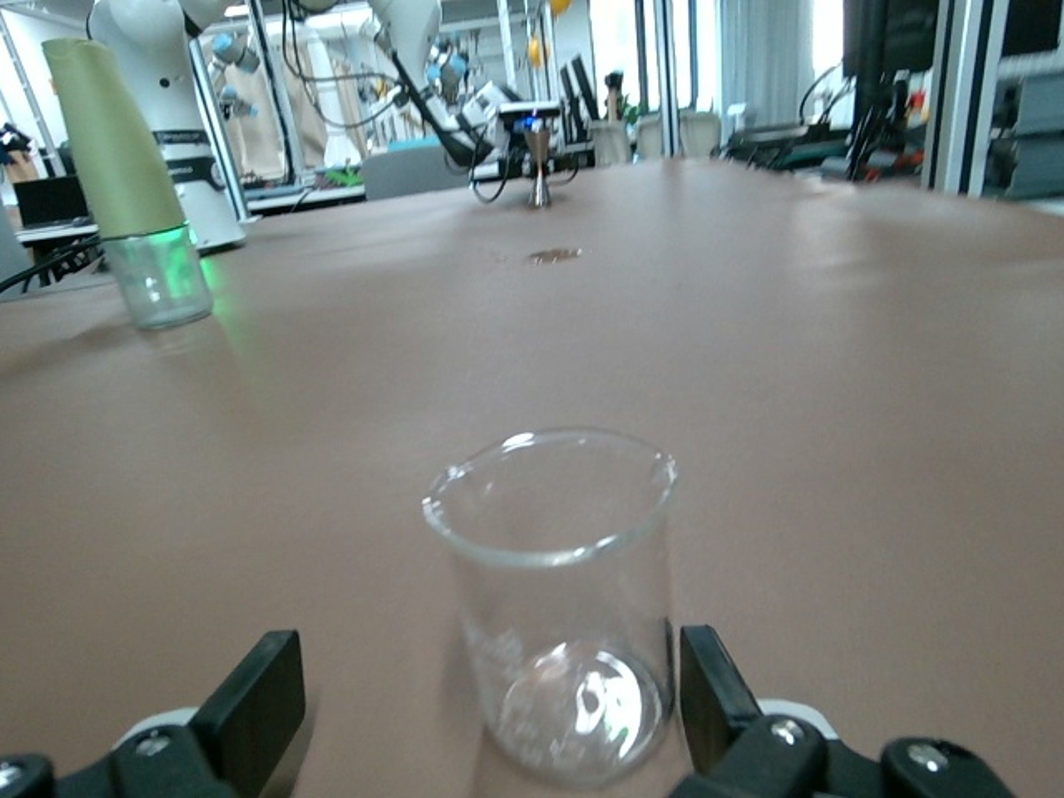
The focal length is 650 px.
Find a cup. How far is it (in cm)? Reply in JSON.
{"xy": [552, 519], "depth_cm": 20.4}
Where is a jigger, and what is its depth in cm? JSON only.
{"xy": [537, 133], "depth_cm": 96.6}
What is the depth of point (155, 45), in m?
0.920
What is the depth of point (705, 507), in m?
0.219
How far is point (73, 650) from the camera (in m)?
0.192
